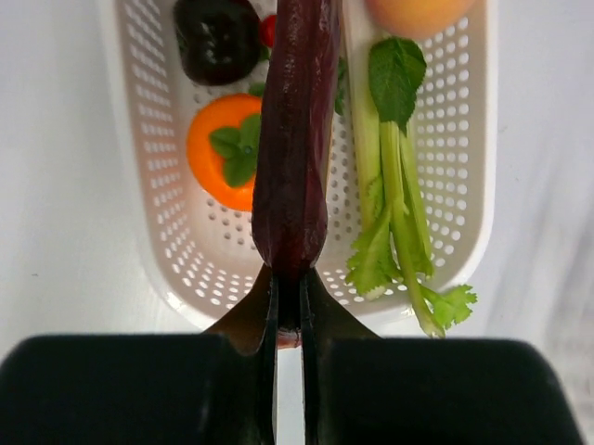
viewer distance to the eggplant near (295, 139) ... 113 mm
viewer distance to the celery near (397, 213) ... 277 mm
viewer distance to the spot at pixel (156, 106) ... 246 mm
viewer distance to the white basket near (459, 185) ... 267 mm
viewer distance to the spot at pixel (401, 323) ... 347 mm
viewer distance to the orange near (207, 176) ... 246 mm
